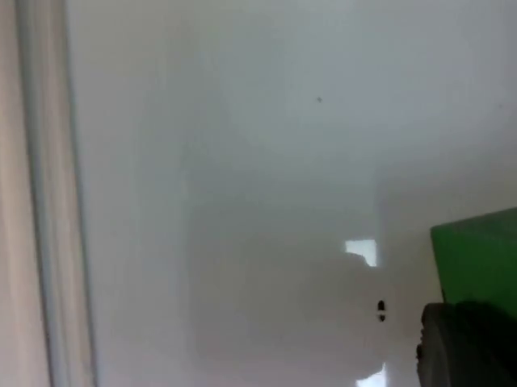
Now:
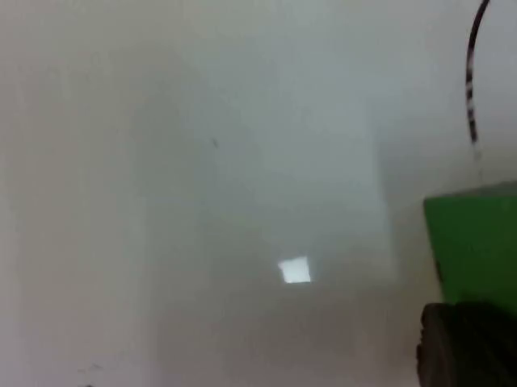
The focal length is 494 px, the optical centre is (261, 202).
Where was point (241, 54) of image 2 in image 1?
out of view
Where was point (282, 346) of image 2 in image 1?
out of view
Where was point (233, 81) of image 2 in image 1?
out of view
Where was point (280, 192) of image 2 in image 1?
out of view
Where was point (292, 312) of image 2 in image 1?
out of view
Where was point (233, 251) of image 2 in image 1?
out of view
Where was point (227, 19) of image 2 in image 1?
out of view
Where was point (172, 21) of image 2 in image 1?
out of view
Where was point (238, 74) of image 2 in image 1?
out of view
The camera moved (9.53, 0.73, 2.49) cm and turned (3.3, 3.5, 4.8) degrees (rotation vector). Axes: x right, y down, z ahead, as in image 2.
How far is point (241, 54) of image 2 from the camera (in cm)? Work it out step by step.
Same point in image 1: out of view, so can't triangulate
Estimated depth: about 13.8 cm
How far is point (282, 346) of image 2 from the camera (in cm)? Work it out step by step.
Same point in image 1: out of view, so can't triangulate
Estimated depth: about 13.3 cm
